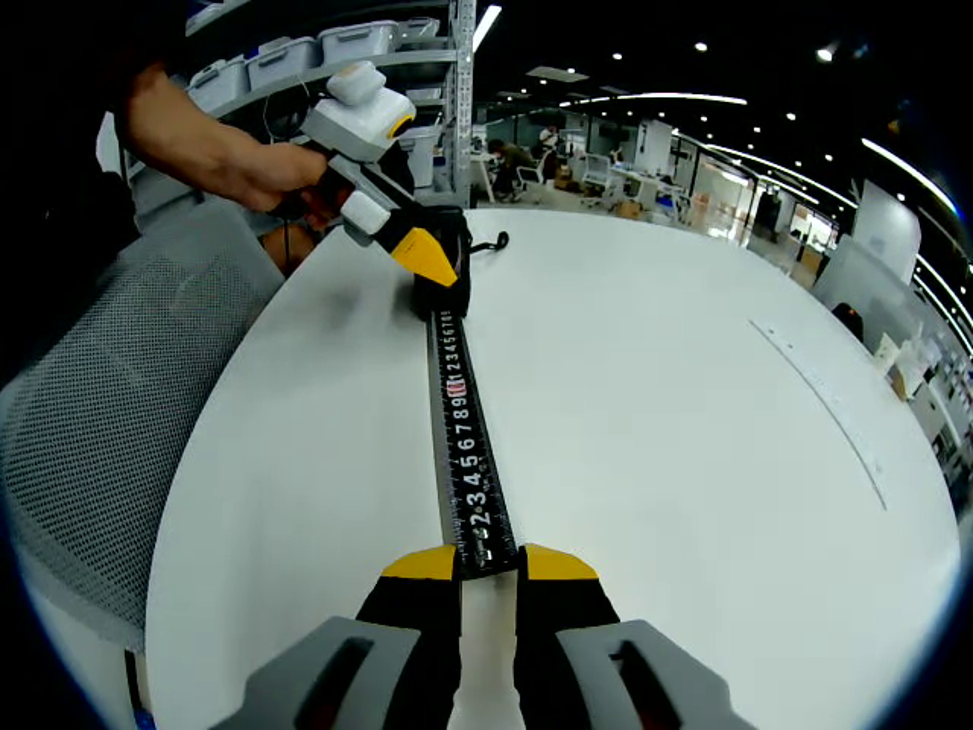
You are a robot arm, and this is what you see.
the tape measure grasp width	27 mm.
